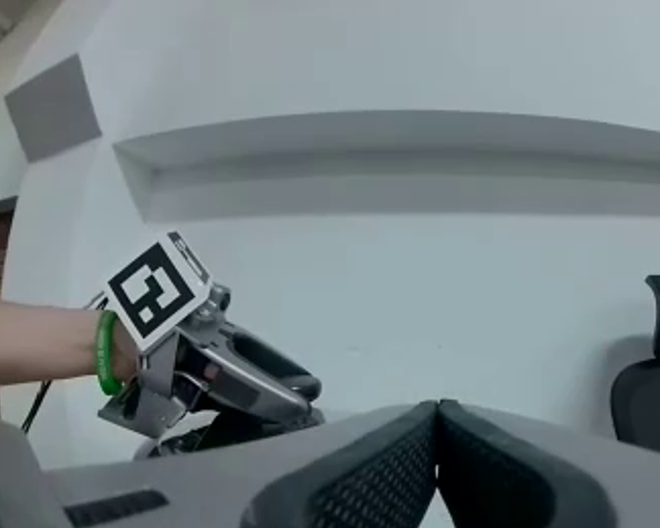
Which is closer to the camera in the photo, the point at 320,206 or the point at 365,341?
the point at 365,341

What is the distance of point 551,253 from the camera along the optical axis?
0.538 m

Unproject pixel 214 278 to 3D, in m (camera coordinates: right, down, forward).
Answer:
(-0.265, 0.033, 0.737)

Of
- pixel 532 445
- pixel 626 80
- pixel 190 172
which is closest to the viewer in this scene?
pixel 532 445

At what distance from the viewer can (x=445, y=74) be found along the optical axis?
1.653 feet

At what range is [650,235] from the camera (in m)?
0.464

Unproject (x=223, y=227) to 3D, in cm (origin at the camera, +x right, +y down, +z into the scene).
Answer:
(-25.4, -8.4, 75.5)

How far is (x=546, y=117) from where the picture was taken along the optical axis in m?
0.439

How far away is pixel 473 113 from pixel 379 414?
0.557 m

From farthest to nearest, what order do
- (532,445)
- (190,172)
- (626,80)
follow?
(190,172) → (626,80) → (532,445)

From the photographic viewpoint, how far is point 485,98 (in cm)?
47.4

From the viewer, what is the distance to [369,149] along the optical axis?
674 mm

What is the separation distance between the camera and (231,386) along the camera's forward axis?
23.9 cm

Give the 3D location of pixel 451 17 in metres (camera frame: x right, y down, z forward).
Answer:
(0.227, -0.553, 0.529)

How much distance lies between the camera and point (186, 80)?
663 millimetres

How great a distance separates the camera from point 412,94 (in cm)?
51.2

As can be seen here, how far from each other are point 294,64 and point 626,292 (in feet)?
2.916

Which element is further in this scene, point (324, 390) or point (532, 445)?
point (324, 390)

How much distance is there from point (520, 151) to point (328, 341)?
0.599 m

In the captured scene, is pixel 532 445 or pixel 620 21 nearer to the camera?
pixel 532 445

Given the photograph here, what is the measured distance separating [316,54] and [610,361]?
0.918 metres

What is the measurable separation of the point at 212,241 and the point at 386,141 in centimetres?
46.0

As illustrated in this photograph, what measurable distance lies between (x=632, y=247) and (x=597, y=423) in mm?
420
